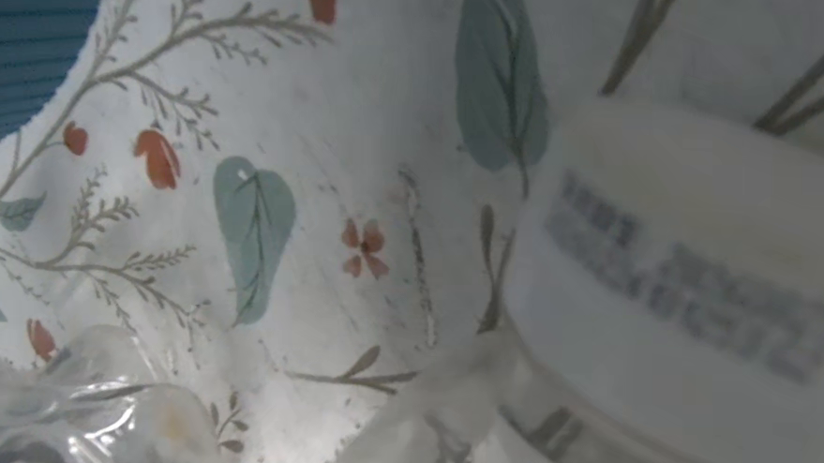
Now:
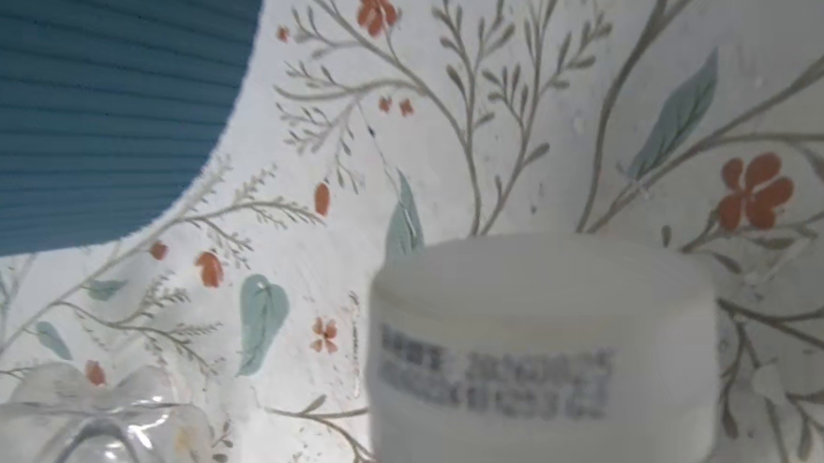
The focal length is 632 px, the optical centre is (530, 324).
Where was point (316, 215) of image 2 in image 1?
[316, 26]
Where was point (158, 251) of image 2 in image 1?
[76, 141]
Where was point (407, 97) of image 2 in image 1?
out of view
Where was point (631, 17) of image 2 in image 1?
out of view
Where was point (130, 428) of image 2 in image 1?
[70, 440]
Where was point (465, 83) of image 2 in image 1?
out of view
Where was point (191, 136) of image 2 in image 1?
out of view
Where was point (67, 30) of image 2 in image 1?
out of view
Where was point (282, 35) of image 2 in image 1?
out of view
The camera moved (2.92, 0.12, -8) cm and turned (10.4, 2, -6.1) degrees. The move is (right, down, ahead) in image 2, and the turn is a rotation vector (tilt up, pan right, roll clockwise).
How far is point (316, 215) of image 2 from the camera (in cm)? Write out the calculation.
Match in image 1: (316, 26)
Lens distortion: small, but non-square pixels can throw off triangulation
Depth: about 18.4 cm
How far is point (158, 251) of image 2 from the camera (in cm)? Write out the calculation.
Match in image 1: (76, 141)
Lens distortion: small, but non-square pixels can throw off triangulation
Depth: about 21.4 cm
